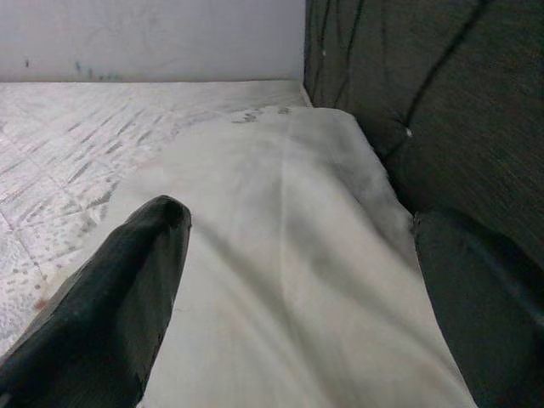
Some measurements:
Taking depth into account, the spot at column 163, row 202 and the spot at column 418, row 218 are 3.0 inches apart.
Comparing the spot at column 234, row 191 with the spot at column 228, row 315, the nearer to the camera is the spot at column 228, row 315.
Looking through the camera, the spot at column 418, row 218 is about 4.2 inches away.
